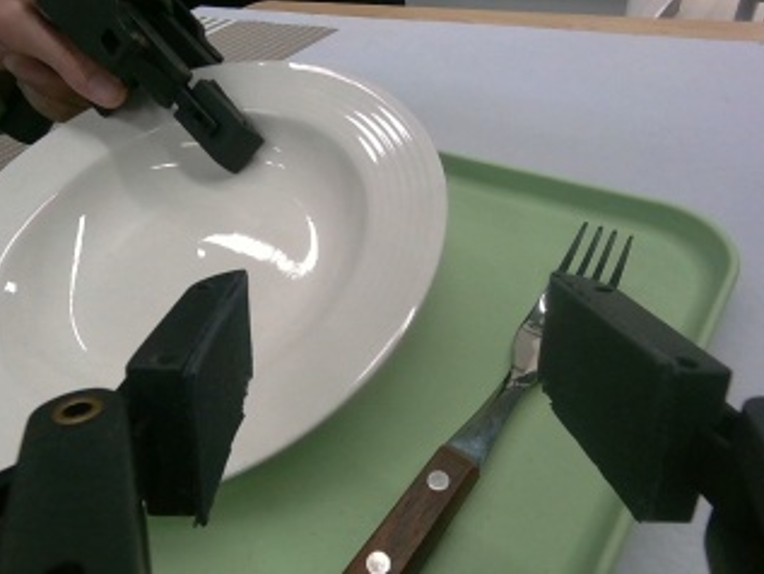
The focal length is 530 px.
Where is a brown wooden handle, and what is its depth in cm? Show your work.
Position in the image: (396, 548)
Opposite edges: (395, 507), (438, 539)
Size in the image = sqrt((438 - 395)^2 + (539 - 507)^2) = 54 px
Physical size ≈ 1.3 cm
Depth = focal length * physical size / size in the image = 530 * 1.3 / 54 = 12.8 cm
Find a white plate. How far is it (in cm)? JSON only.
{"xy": [114, 218], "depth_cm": 25.0}
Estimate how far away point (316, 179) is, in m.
0.230
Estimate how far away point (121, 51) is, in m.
0.220
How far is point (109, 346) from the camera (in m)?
0.208
